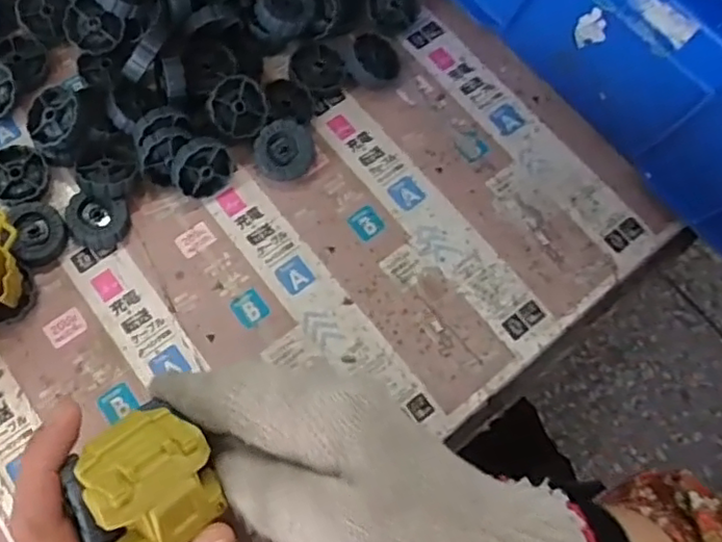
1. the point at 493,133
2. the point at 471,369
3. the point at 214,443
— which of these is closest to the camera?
the point at 214,443

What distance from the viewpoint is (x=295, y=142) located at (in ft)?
1.350

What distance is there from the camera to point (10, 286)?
31.6 centimetres

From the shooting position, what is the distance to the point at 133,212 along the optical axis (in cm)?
38.4

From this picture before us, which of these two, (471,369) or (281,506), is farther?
(471,369)

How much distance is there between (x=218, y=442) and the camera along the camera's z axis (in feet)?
0.916

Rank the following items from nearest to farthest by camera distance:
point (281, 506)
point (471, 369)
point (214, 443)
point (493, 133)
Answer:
point (281, 506), point (214, 443), point (471, 369), point (493, 133)

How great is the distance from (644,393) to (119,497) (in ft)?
3.561

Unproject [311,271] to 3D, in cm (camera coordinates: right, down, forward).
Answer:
(-3.4, -0.1, 40.7)

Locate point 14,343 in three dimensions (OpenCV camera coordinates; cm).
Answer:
(-20.2, 4.3, 34.1)

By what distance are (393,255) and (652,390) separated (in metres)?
0.891

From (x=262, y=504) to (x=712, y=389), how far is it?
1105mm

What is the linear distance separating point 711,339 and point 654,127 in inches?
34.72

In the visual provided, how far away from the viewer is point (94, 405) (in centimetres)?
34.8

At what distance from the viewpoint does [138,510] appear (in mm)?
239

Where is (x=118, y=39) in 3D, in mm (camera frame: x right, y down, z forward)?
(-161, -154, 391)

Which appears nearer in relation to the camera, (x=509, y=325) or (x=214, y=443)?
(x=214, y=443)

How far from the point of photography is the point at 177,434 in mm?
264

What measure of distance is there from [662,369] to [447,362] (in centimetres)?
88.0

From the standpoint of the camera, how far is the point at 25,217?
1.164ft

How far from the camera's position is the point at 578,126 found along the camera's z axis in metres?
0.481

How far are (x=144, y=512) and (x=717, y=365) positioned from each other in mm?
1147

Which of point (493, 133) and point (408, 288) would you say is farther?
point (493, 133)
